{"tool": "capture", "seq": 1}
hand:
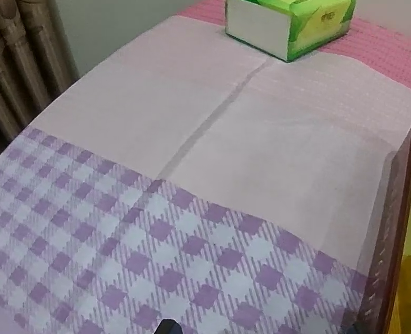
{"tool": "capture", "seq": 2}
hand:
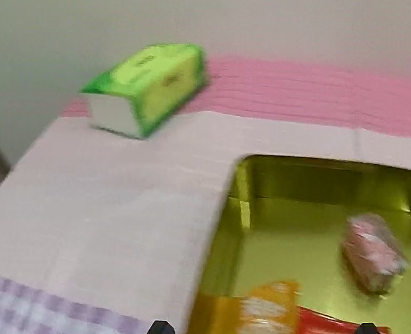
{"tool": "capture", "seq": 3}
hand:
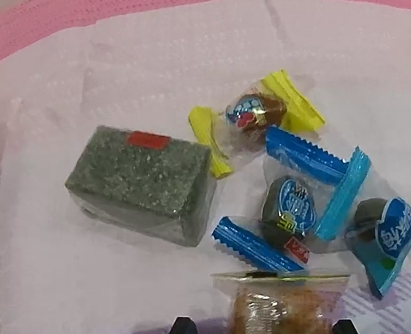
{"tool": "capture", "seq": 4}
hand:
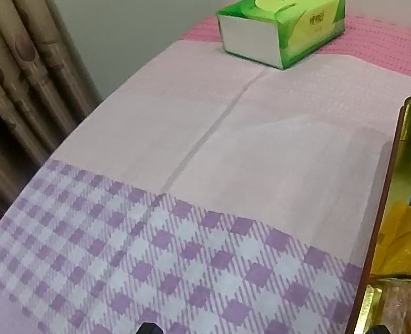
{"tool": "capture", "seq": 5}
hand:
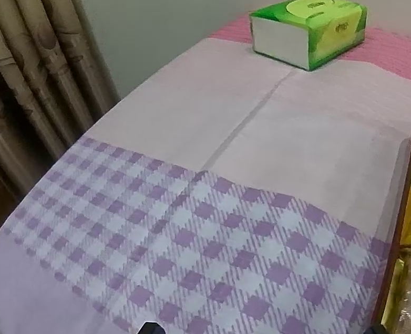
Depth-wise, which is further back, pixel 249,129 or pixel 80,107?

pixel 80,107

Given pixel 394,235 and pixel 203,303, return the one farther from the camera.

pixel 203,303

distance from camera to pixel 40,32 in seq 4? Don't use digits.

seventy-six centimetres

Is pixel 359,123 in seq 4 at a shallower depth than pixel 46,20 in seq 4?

yep

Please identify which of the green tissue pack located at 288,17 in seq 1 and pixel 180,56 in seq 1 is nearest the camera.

the green tissue pack located at 288,17 in seq 1

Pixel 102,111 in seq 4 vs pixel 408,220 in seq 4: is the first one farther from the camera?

yep

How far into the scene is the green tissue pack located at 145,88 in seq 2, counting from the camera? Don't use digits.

thirty-four centimetres

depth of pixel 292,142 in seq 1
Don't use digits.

twenty-five centimetres

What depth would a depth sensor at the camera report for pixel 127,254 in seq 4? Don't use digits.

twenty-two centimetres

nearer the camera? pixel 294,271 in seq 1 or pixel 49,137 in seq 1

pixel 294,271 in seq 1

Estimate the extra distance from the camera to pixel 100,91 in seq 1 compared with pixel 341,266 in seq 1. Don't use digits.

fourteen centimetres

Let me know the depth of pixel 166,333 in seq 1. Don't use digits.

ten centimetres

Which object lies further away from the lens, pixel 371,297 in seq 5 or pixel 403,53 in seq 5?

pixel 403,53 in seq 5

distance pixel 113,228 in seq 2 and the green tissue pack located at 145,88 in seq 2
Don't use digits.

fifteen centimetres

